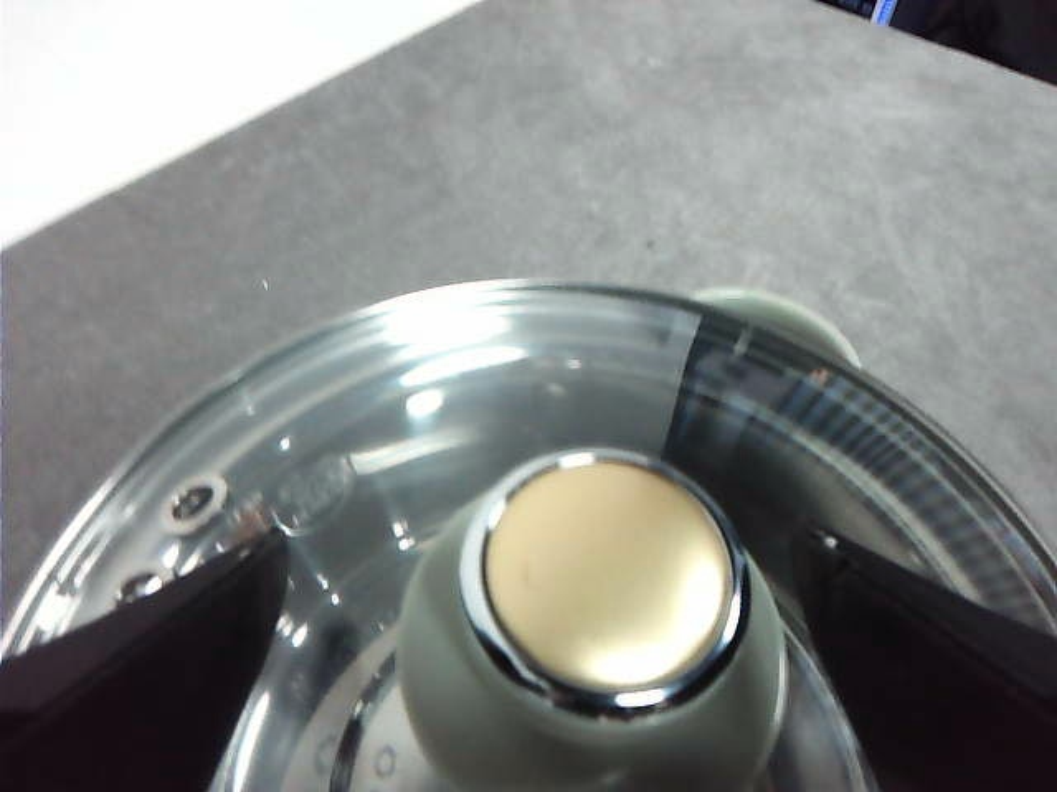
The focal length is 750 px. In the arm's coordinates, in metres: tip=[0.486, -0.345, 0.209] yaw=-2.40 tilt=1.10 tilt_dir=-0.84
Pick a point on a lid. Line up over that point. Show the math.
Lid: pixel (369, 429)
Going straight down, the gripper lands at: (540, 548)
Offset right in the picture ≈ -0.047 m
Offset up in the picture ≈ 0.065 m
Picture right, in the arm's axes = (cos(yaw), sin(yaw)) = (cos(-2.40), sin(-2.40)) = (-0.737, -0.675)
Picture up, in the arm's axes = (-sin(yaw), cos(yaw)) = (0.675, -0.737)
Move = offset right × picture right + offset up × picture up = -0.047 × (-0.737, -0.675) + 0.065 × (0.675, -0.737) = (0.079, -0.016) m
Target = tip + move = (0.486, -0.345) + (0.079, -0.016) = (0.565, -0.361) m
Length of the move = √(0.079² + (-0.016)²) = 0.081 m
Lined up already (within 0.02 m)? 0.081 ≥ 0.02, so no
